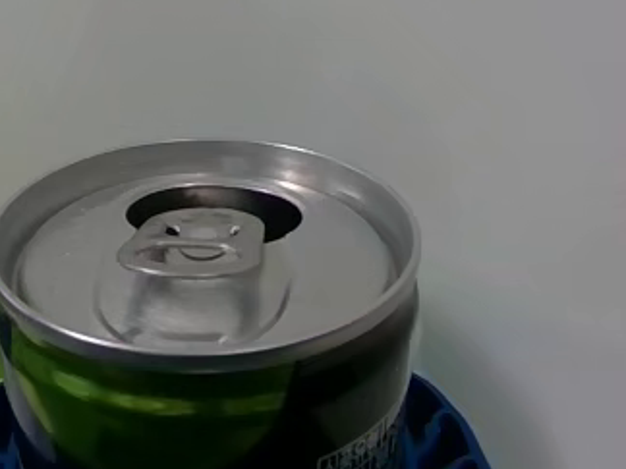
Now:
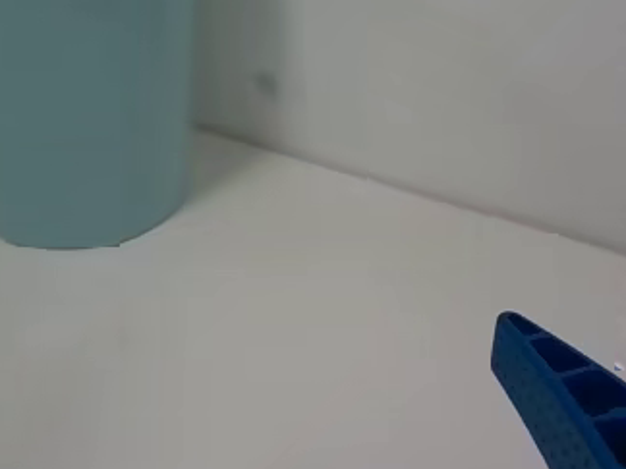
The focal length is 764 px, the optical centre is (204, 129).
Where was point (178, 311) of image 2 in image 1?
out of view
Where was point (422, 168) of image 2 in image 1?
out of view
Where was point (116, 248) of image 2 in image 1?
out of view
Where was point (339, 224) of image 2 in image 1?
out of view
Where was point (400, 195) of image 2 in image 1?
out of view
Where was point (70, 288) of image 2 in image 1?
out of view
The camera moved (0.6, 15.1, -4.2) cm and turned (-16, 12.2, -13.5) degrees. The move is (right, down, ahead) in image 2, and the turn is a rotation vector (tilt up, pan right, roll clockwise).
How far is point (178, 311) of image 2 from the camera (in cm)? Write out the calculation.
In image 1: out of view, so can't triangulate
Depth ≈ 39.9 cm
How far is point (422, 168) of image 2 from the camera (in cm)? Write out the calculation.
In image 1: out of view, so can't triangulate
Depth ≈ 49.3 cm
